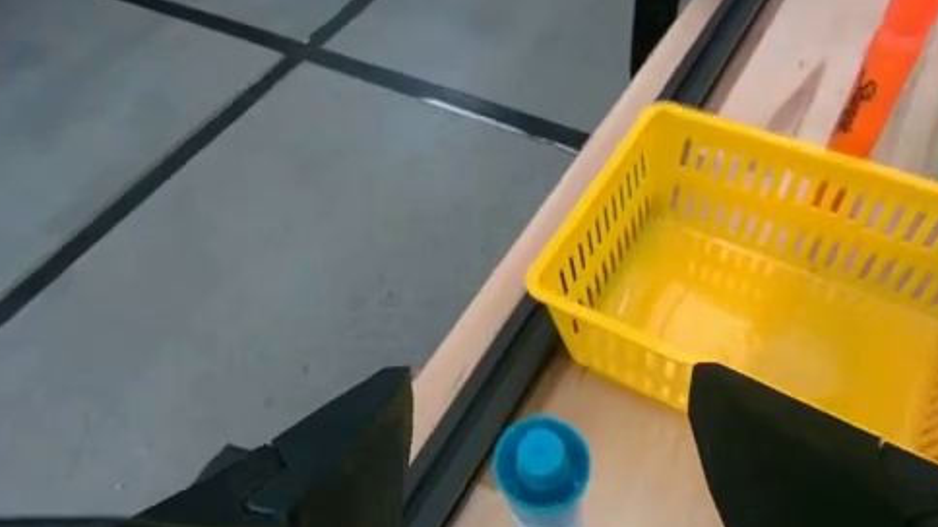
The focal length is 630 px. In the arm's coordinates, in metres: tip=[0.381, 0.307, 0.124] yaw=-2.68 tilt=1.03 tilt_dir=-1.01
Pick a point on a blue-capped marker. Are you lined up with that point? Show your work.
Blue-capped marker: pixel (541, 506)
Going straight down, the gripper lands at: (565, 437)
Gap right in the picture ≈ -0.005 m
Gap up in the picture ≈ -0.013 m
Picture right, in the arm's axes = (cos(yaw), sin(yaw)) = (cos(-2.68), sin(-2.68)) = (-0.895, -0.445)
Picture up, in the arm's axes = (-sin(yaw), cos(yaw)) = (0.445, -0.895)
Move = gap right × picture right + gap up × picture up = -0.005 × (-0.895, -0.445) + (-0.013) × (0.445, -0.895) = (-0.001, 0.014) m
Goal = tip + move = (0.381, 0.307) + (-0.001, 0.014) = (0.380, 0.321) m
Distance to move = √((-0.001)² + 0.014²) = 0.014 m
Lined up (within 0.02 m)? 0.014 < 0.02, so yes
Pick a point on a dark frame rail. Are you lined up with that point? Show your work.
Dark frame rail: pixel (497, 398)
Going straight down, the gripper lands at: (565, 437)
Gap right in the picture ≈ -0.029 m
Gap up in the picture ≈ 0.061 m
Picture right, in the arm's axes = (cos(yaw), sin(yaw)) = (cos(-2.68), sin(-2.68)) = (-0.895, -0.445)
Picture up, in the arm's axes = (-sin(yaw), cos(yaw)) = (0.445, -0.895)
Move = gap right × picture right + gap up × picture up = -0.029 × (-0.895, -0.445) + 0.061 × (0.445, -0.895) = (0.053, -0.042) m
Goal = tip + move = (0.381, 0.307) + (0.053, -0.042) = (0.434, 0.265) m
Distance to move = √(0.053² + (-0.042)²) = 0.068 m
Lined up (within 0.02 m)? 0.068 ≥ 0.02, so no
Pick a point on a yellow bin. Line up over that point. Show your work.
Yellow bin: pixel (807, 301)
Going straight down, the gripper lands at: (565, 437)
Gap right in the picture ≈ 0.100 m
Gap up in the picture ≈ 0.106 m
Picture right, in the arm's axes = (cos(yaw), sin(yaw)) = (cos(-2.68), sin(-2.68)) = (-0.895, -0.445)
Picture up, in the arm's axes = (-sin(yaw), cos(yaw)) = (0.445, -0.895)
Move = gap right × picture right + gap up × picture up = 0.100 × (-0.895, -0.445) + 0.106 × (0.445, -0.895) = (-0.042, -0.139) m
Goal = tip + move = (0.381, 0.307) + (-0.042, -0.139) = (0.339, 0.168) m
Distance to move = √((-0.042)² + (-0.139)²) = 0.145 m
Lined up before moving (within 0.02 m)? 0.145 ≥ 0.02, so no
